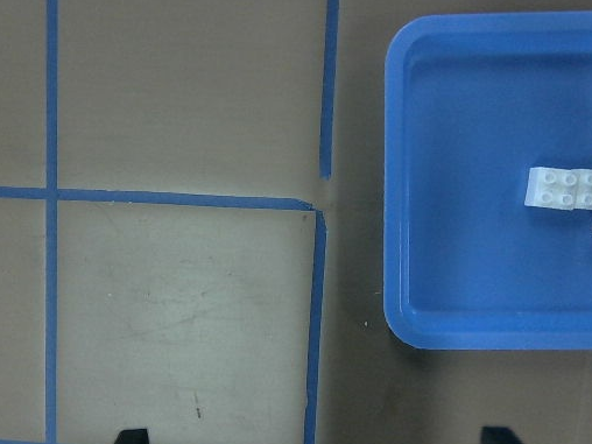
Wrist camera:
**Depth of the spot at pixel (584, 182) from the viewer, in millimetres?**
447 millimetres.

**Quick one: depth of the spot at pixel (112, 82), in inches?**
18.5 inches.

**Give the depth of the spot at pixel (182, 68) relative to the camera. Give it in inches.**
18.4 inches.

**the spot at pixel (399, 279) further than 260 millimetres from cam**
Yep.

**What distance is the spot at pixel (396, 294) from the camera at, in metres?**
0.446 metres.

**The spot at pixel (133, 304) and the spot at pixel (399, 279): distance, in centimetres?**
23.7 centimetres.

